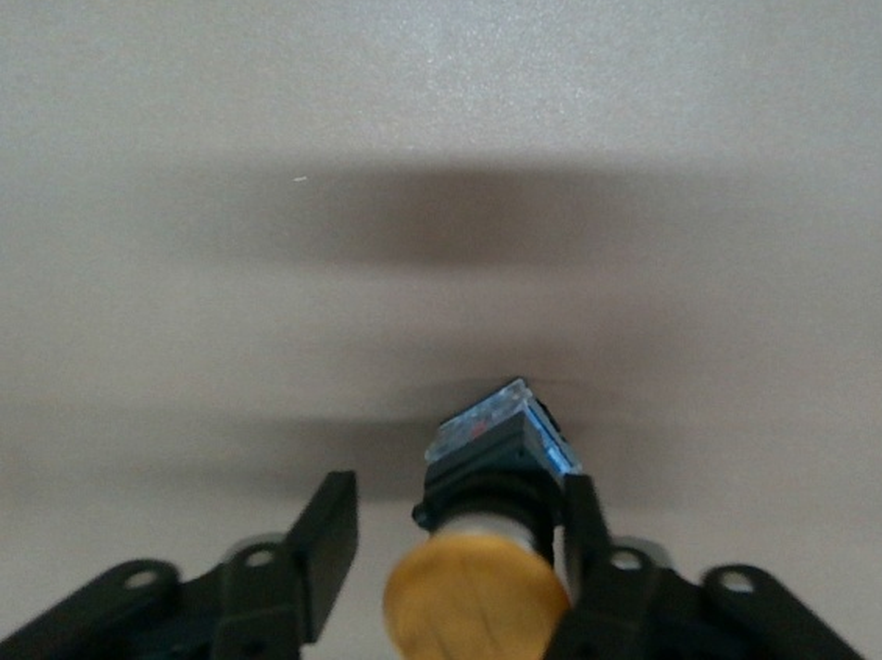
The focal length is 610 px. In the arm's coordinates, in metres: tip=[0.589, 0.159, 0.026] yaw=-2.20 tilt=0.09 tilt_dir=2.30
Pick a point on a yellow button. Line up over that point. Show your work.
Yellow button: at (476, 598)
Spot straight below the gripper: (463, 507)
Error right in the image ≈ 0.007 m
Error up in the image ≈ 0.011 m (measured parallel to the ground, though from here the point appears below the landing spot)
Image right, in the arm's axes = (cos(yaw), sin(yaw)) = (cos(-2.20), sin(-2.20)) = (-0.589, -0.808)
Image up, in the arm's axes = (-sin(yaw), cos(yaw)) = (0.808, -0.589)
Move = error right · image right + error up · image up = 0.007 · (-0.589, -0.808) + 0.011 · (0.808, -0.589) = (0.005, -0.012) m
Target = tip + move = (0.589, 0.159) + (0.005, -0.012) = (0.594, 0.147) m
Length of the move = √(0.005² + (-0.012)²) = 0.013 m
Lined up already (within 0.02 m)? 0.013 < 0.02, so yes
